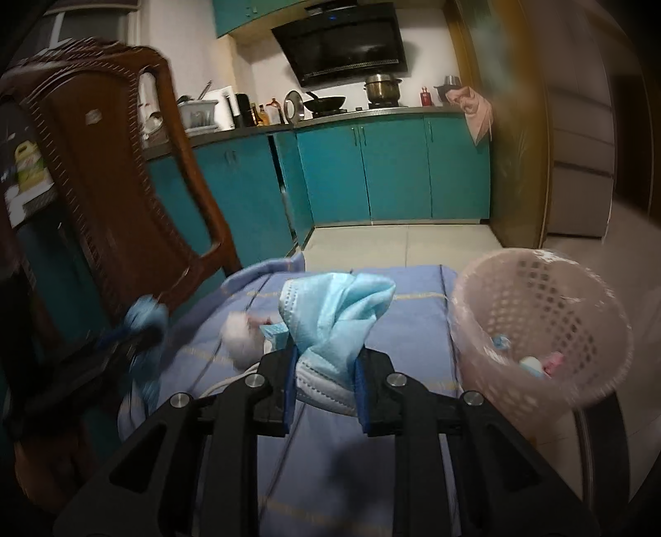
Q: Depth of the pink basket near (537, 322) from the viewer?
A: ~0.335 m.
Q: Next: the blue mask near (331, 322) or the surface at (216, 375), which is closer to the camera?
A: The blue mask near (331, 322).
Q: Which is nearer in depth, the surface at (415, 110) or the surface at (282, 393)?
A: The surface at (282, 393).
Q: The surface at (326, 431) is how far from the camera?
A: ~0.214 m.
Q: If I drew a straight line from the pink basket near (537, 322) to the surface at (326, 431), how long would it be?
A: ~0.405 m.
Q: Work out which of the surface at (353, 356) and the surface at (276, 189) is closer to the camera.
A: The surface at (353, 356).
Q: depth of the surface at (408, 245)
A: ~1.441 m.
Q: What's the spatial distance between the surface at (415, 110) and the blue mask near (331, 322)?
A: ~1.603 m.
